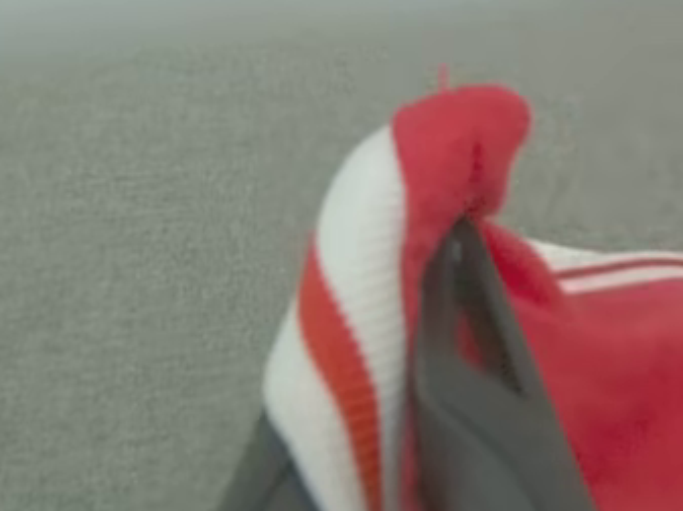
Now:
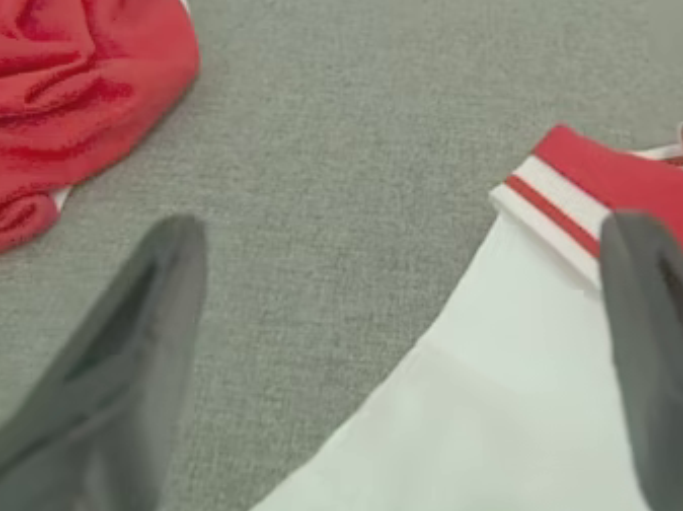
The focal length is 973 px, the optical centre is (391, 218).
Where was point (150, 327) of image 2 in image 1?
moved
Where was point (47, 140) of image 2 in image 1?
out of view
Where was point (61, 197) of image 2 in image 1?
out of view
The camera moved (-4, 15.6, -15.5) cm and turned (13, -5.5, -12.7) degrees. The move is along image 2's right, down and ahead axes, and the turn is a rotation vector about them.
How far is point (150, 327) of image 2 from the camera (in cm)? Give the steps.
In image 1: it moved, so can't triangulate
Depth by eye ≈ 8.9 cm
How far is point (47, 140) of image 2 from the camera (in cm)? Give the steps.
In image 1: out of view, so can't triangulate
Depth by eye ≈ 25.9 cm
